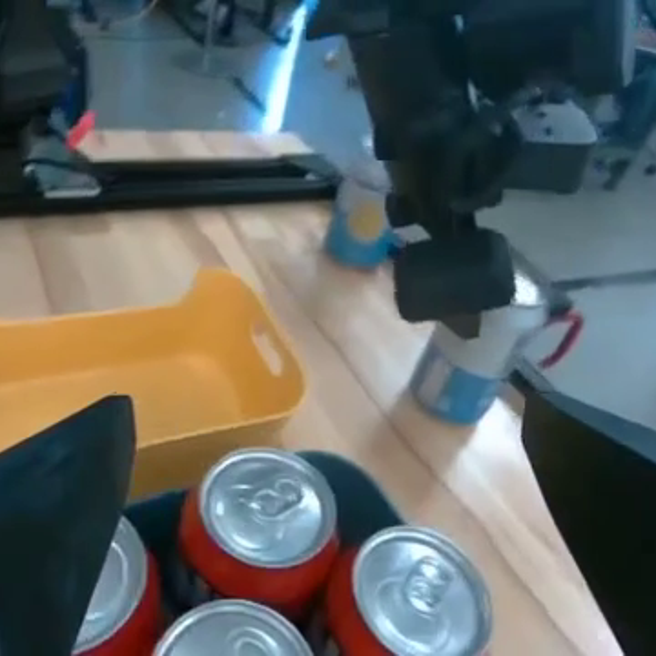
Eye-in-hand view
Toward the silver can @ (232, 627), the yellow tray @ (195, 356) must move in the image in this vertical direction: down.
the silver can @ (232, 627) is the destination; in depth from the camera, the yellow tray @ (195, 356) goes closer
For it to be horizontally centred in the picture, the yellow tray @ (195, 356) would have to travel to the right.
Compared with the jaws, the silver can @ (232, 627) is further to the left in the image.
